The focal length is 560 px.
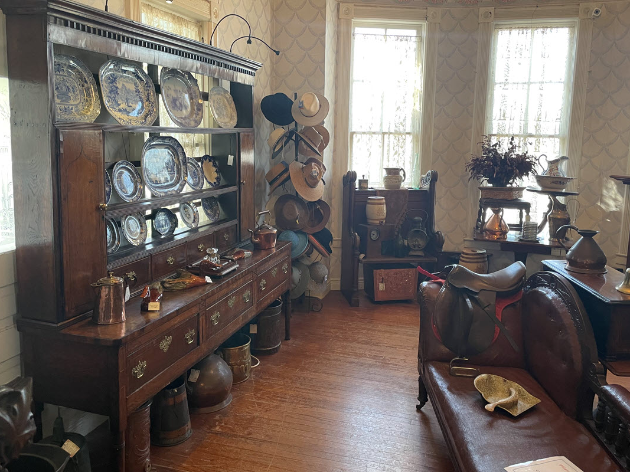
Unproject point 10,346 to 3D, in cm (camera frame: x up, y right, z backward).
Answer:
(-50, -139, -253)

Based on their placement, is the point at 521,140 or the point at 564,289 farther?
the point at 521,140

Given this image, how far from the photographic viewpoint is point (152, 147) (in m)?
3.35

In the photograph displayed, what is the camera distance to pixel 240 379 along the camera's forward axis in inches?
152

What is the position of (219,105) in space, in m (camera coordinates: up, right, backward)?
(0.95, -0.70, -4.09)

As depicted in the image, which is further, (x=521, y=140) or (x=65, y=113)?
(x=521, y=140)

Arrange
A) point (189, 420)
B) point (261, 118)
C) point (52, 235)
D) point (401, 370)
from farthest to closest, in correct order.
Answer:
point (261, 118) → point (401, 370) → point (189, 420) → point (52, 235)

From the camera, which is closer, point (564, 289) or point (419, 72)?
point (564, 289)

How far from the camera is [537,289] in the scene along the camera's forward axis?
3.03 meters

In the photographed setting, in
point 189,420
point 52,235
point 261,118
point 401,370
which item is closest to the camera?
point 52,235

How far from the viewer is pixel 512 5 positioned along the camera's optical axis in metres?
5.88

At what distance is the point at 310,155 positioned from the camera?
536 cm

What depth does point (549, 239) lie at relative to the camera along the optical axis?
5663mm

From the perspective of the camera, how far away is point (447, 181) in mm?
6253

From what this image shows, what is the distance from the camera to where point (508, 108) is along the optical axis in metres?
6.05

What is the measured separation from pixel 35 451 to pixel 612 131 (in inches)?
228

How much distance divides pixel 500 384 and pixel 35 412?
225cm

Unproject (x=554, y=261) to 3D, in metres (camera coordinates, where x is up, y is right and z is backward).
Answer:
(-0.15, 1.43, -3.37)

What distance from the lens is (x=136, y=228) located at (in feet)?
10.8

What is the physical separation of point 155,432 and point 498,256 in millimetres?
4261

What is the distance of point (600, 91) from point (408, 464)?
4566 mm

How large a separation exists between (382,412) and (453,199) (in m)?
3.34

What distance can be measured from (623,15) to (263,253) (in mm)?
4385
